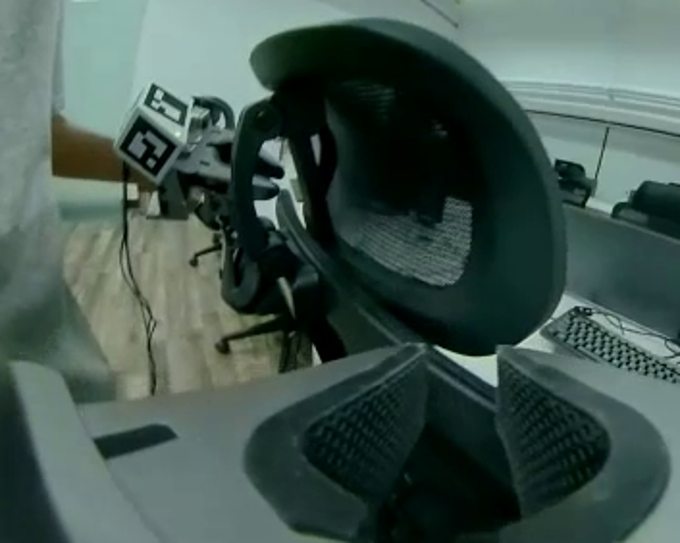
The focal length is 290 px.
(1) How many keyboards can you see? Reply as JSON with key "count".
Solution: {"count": 1}
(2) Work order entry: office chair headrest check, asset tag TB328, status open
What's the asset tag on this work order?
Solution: The asset tag is TB328.
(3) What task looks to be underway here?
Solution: Someone seems to be handling or adjusting a mesh chair part next to a desk using hand-held grippers.
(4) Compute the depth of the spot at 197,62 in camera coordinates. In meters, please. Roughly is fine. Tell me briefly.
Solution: Looks like 2.6 metres.
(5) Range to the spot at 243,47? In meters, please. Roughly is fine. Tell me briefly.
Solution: Depth: 2.7 metres.
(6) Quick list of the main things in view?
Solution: Chair part with mesh, gripper jaws, marker cube, desk, keyboard, person
